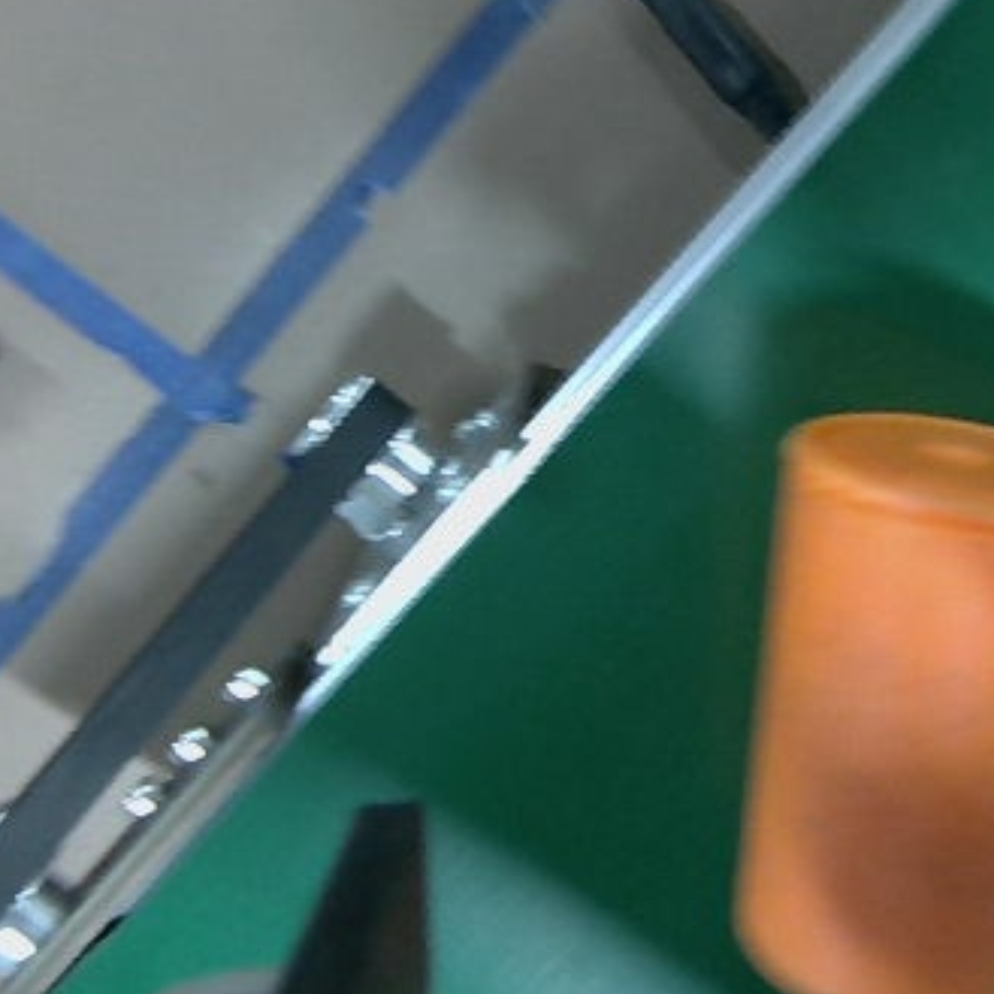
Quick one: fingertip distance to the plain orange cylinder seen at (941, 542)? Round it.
Roughly 5cm
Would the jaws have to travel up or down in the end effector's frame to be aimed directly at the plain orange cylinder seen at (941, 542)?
Up
